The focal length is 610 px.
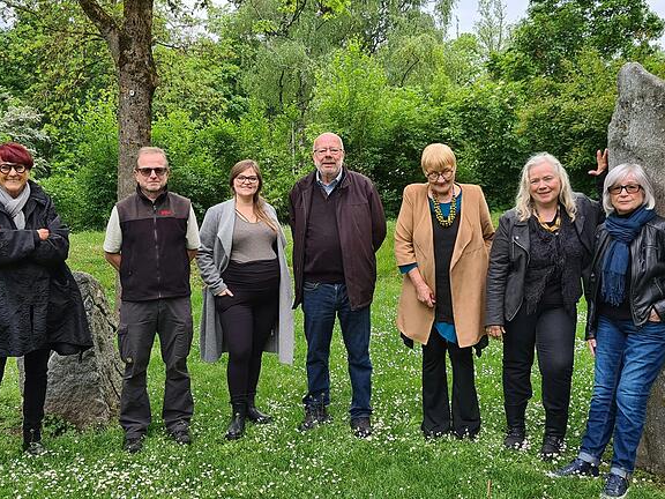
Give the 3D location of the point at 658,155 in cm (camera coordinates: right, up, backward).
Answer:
(245, 71, -459)

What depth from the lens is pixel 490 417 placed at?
5.78 m

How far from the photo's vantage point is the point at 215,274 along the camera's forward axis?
17.4 ft

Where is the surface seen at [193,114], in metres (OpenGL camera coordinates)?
(-5.25, 5.07, -23.02)

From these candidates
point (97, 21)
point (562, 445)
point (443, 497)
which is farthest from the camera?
point (97, 21)

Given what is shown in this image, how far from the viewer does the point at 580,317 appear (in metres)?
10.2

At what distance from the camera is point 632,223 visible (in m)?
4.31

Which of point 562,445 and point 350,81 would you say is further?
point 350,81

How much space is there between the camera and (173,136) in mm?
20515

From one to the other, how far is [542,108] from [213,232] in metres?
15.8

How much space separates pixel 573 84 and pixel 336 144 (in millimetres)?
15796

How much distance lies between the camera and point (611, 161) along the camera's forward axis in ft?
16.0

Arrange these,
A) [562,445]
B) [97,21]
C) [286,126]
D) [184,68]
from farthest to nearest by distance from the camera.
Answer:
[286,126], [184,68], [97,21], [562,445]

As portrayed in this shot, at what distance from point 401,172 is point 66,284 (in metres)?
17.4

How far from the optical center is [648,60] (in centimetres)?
1845

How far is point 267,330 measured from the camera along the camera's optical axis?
564cm

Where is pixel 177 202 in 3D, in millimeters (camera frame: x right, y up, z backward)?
(-1355, 408, -5324)

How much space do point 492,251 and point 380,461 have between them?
73.2 inches

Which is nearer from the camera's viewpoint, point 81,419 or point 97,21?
point 81,419

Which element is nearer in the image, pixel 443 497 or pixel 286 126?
pixel 443 497

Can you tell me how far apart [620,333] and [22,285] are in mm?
4561

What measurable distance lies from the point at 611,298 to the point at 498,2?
161 ft

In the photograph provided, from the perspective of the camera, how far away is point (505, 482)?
4.29 metres
